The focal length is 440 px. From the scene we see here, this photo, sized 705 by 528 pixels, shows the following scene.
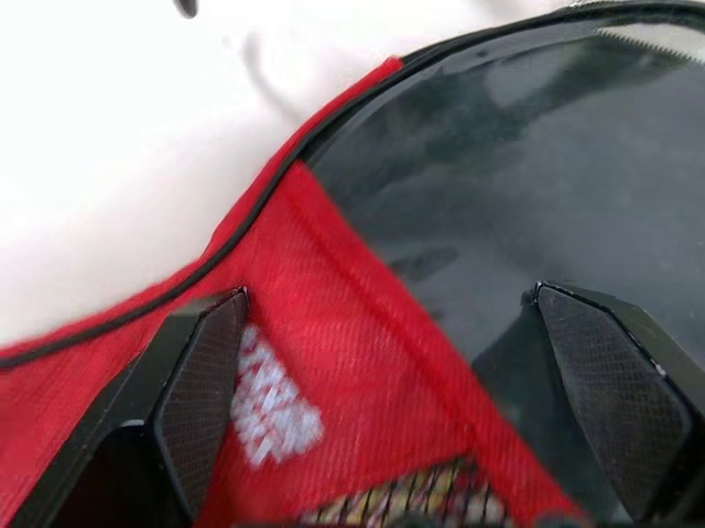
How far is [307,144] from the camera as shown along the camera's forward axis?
0.370 ft

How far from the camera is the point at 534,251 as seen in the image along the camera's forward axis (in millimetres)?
106

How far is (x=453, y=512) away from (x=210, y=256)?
7.8 centimetres

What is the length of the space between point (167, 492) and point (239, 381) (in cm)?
3.1

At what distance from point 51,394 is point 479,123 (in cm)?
12.3

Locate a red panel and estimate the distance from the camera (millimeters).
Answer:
(332, 364), 94 millimeters

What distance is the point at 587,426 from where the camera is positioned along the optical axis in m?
0.078

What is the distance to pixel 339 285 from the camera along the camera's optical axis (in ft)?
0.321

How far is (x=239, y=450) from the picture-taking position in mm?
88

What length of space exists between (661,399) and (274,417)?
0.068 m

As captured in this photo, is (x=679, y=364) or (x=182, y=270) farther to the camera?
(x=182, y=270)

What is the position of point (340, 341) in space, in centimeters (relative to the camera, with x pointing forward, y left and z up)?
(9.7, 0.1, -1.7)

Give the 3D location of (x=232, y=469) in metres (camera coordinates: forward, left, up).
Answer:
(0.086, 0.023, -0.041)

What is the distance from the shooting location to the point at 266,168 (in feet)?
0.389

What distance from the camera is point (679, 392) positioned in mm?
60

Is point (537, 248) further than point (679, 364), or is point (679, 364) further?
point (537, 248)

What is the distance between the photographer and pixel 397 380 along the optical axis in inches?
3.67
